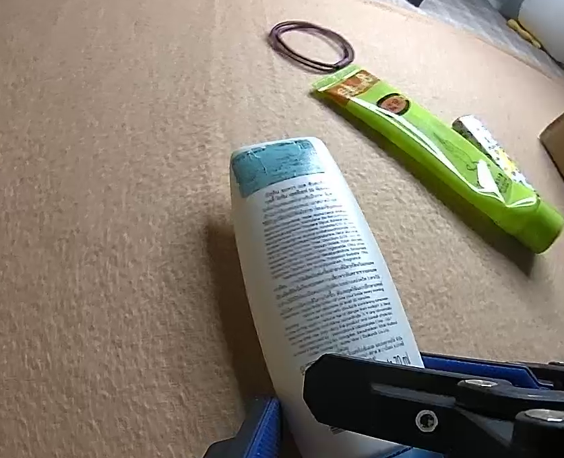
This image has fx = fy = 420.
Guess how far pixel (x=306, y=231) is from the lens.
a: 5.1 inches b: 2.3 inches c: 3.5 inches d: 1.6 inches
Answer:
a: 5.1 inches
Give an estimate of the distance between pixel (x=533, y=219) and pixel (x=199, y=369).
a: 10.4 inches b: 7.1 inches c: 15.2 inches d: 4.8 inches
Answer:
b: 7.1 inches
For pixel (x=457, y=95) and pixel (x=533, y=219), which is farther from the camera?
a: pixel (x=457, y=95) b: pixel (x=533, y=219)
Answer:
a: pixel (x=457, y=95)
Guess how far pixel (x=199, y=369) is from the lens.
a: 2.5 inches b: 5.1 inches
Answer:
b: 5.1 inches
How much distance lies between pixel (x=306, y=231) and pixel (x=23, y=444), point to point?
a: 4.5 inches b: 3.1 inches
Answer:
a: 4.5 inches
